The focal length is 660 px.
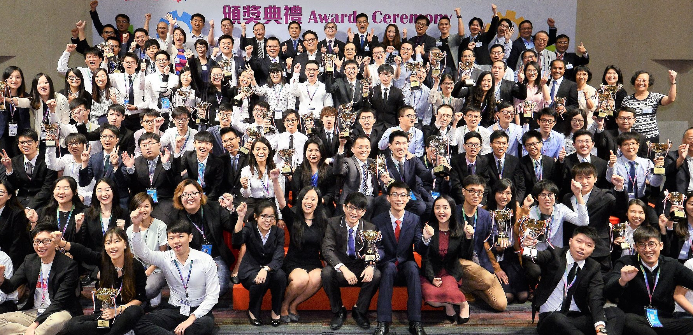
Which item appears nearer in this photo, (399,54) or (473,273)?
(473,273)

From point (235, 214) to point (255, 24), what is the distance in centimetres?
332

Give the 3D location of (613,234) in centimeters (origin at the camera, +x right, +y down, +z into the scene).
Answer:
(184, 46, 466)

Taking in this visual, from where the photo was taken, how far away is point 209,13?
7351 mm

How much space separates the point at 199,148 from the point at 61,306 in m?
1.52

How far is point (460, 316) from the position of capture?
441 cm

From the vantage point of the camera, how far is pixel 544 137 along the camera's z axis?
17.9 feet

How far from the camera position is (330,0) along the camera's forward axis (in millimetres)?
7469

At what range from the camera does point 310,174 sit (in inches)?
195

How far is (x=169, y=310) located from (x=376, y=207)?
5.14ft

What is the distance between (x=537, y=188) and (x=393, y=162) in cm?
107

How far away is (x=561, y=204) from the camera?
476 centimetres

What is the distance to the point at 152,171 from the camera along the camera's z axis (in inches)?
196

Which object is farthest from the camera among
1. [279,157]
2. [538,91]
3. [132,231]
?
[538,91]

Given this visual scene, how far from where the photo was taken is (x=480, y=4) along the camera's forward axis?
24.8 ft

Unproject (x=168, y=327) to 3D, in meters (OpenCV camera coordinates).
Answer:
(-1.08, 0.96, 3.94)

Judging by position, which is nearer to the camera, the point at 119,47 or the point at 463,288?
the point at 463,288

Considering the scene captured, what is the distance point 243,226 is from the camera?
176 inches

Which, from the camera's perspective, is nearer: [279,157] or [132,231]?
[132,231]

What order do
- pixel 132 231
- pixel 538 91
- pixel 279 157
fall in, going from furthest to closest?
1. pixel 538 91
2. pixel 279 157
3. pixel 132 231

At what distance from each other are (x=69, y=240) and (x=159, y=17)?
3.62 meters

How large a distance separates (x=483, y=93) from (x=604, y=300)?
2.40 meters

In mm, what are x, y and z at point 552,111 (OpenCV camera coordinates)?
(1732, -472, 5617)
